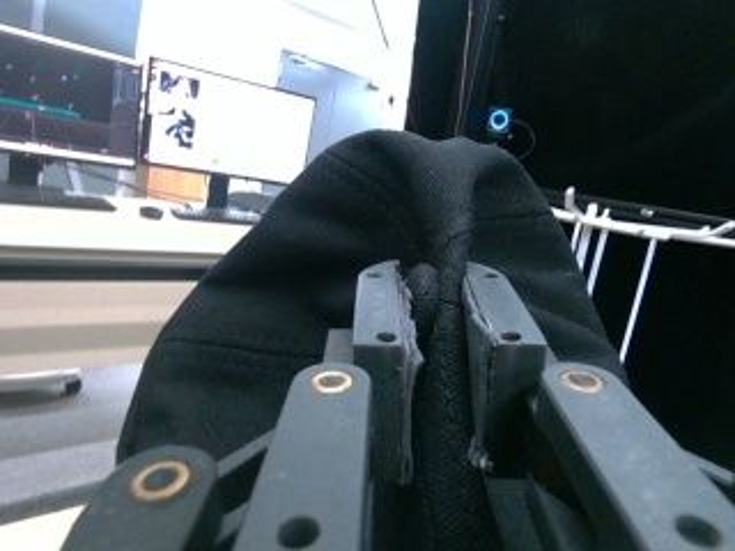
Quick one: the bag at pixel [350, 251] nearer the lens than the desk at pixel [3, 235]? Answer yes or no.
Yes.
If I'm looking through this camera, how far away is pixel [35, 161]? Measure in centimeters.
Approx. 160.5 cm.
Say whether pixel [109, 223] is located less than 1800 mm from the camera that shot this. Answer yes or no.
Yes.
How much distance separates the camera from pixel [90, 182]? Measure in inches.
Approx. 72.1 in.
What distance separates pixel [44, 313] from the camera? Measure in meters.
Approx. 1.328 m.
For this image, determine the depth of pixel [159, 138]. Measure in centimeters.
Approx. 169.5 cm.
